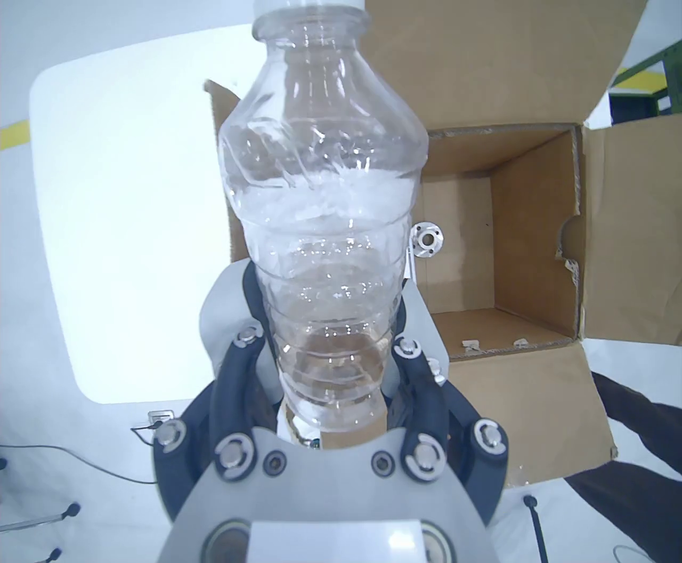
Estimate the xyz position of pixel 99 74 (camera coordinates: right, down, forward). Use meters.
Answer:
(-0.377, -0.338, 0.368)

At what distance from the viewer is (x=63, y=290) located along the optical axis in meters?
0.414

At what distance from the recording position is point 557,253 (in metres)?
0.282

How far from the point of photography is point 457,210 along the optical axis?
1.322ft

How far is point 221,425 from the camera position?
2.58 inches

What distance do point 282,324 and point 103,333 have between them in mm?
510

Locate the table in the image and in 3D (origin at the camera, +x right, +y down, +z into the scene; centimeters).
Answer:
(132,212), at (-32.4, -11.5, 40.0)

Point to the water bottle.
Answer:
(319, 202)

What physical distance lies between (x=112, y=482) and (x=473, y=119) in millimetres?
1817

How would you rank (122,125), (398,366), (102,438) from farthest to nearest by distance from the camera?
(102,438)
(122,125)
(398,366)

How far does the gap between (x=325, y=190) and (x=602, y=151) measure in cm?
31.9

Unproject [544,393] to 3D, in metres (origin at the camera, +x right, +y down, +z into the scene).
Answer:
(0.214, 0.110, 0.243)

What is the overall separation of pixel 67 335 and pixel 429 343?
2.008 feet

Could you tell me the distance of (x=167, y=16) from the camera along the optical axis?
36.0cm

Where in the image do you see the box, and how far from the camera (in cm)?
(533, 224), 31.6 cm

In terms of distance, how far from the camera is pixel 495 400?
24.4 cm

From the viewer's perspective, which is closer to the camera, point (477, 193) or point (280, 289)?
point (280, 289)

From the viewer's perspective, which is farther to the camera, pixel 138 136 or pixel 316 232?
pixel 138 136

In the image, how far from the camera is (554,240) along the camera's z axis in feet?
0.929

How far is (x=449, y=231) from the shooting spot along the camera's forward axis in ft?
1.335
